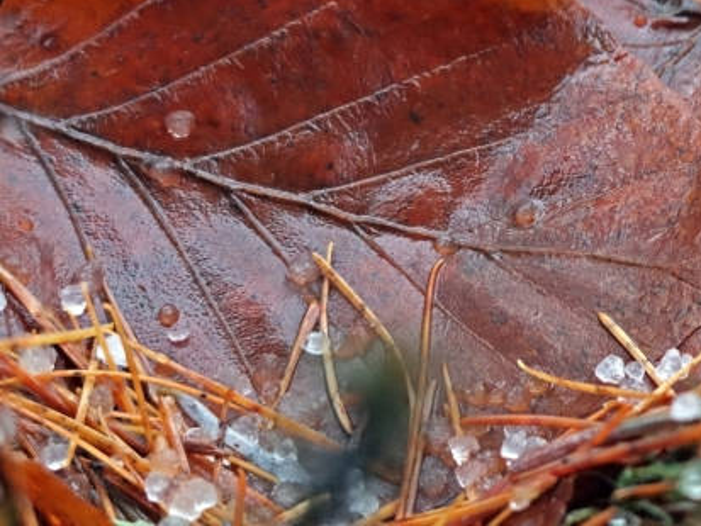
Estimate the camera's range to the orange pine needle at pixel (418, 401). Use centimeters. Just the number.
12.7
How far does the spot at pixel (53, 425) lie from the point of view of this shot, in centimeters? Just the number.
12.4
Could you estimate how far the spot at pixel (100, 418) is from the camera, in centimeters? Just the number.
12.5
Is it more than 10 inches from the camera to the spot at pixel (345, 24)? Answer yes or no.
No.
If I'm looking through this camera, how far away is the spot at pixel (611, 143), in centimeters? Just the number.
13.1
